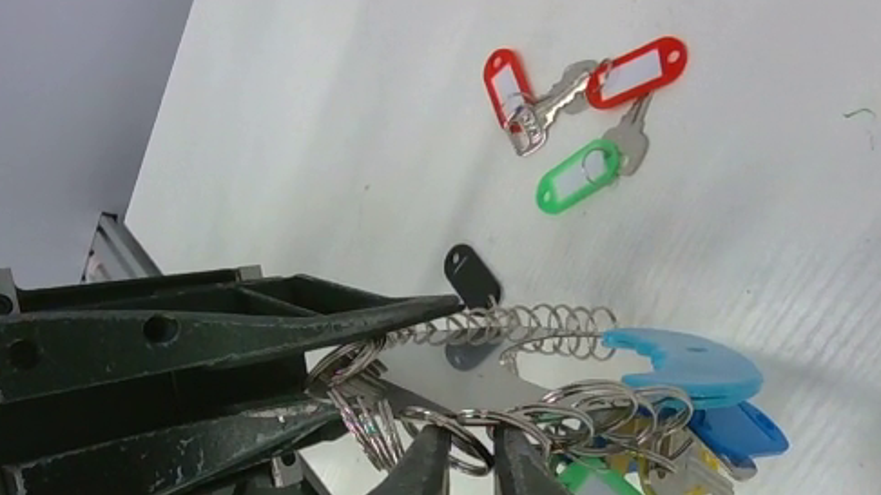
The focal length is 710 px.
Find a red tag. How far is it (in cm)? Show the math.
Position in the image: (658, 62)
Opposite edges: (588, 96), (686, 50)
Apparent size = √((686 - 588)² + (96 - 50)²) = 108 px
Real size ≈ 4.8 cm
Distance from the camera = focal length × real size / apparent size = 710 × 4.8 / 108 = 31.6 cm
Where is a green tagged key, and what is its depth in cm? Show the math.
Position in the image: (586, 171)
Opposite edges: (539, 205), (616, 151)
Apparent size = √((616 - 539)² + (205 - 151)²) = 94 px
Real size ≈ 4.6 cm
Distance from the camera = focal length × real size / apparent size = 710 × 4.6 / 94 = 34.7 cm
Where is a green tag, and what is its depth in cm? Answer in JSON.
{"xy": [608, 494], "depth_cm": 17.8}
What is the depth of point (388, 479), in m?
0.110
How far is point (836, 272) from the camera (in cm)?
25.7
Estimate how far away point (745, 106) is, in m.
0.285
